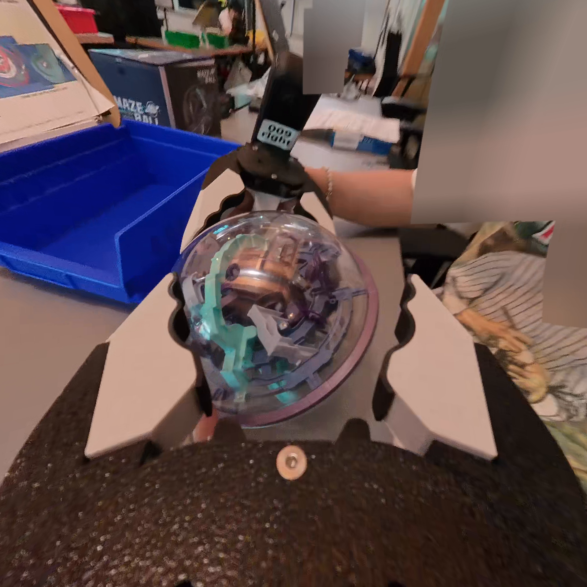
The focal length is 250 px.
**Question:** What's the z-distance of the surface at (x=18, y=227) from the camera?
**Answer:** 30.4 centimeters

**Question:** What's the z-distance of the surface at (x=39, y=366) from the camera?
**Answer:** 22.6 centimeters

**Question:** What's the z-distance of the surface at (x=28, y=414) from the camera?
**Answer:** 20.0 centimeters

**Question:** What's the z-distance of the surface at (x=120, y=203) from the camera?
**Answer:** 41.9 centimeters

**Question:** What's the z-distance of the surface at (x=432, y=26) from the camera?
**Answer:** 273.7 centimeters

**Question:** What's the z-distance of the surface at (x=361, y=88) from the camera?
**Answer:** 275.5 centimeters

